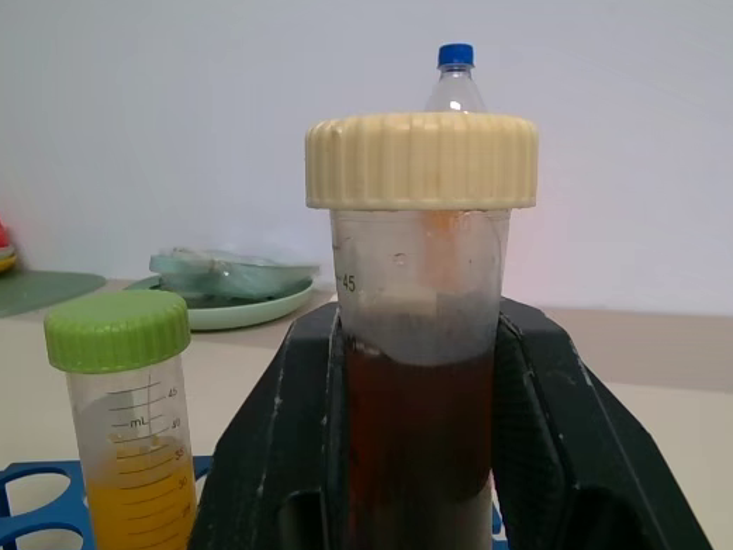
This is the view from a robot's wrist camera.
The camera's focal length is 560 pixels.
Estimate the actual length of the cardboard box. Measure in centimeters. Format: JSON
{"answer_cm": null}

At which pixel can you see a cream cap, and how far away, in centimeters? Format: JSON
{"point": [421, 161], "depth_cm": 6.9}

